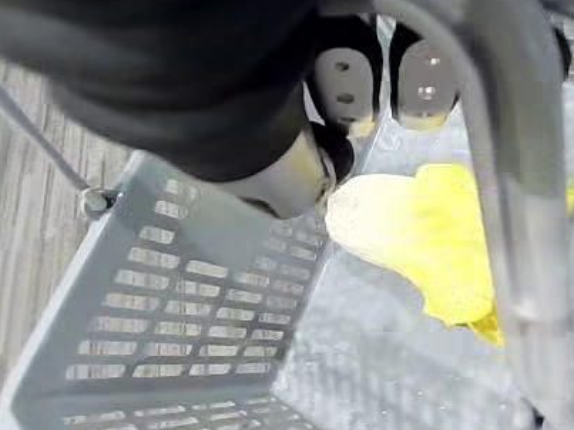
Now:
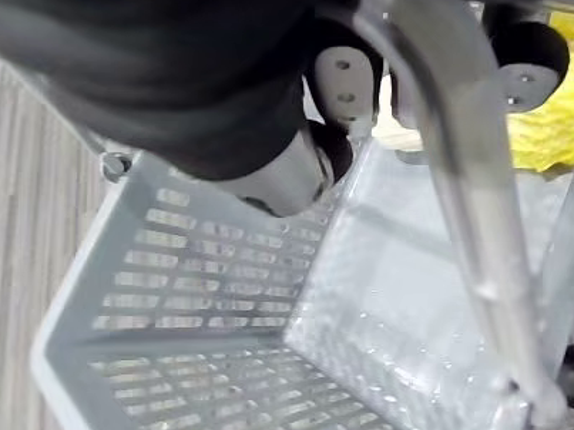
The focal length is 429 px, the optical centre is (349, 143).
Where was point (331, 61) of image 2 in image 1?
on the gripper
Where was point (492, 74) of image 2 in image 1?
moved
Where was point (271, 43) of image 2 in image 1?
on the gripper
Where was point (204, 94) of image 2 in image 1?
on the gripper
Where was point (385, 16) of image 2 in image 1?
moved
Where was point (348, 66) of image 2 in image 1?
on the gripper
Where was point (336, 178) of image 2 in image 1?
on the gripper
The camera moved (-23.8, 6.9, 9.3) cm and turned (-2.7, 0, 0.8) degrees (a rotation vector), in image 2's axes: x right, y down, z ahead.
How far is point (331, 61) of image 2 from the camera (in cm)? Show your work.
In image 1: it moves with the camera, so can't triangulate
Estimated depth ≈ 9.0 cm
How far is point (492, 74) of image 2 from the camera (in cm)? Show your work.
In image 1: it moved, so can't triangulate
Estimated depth ≈ 6.2 cm
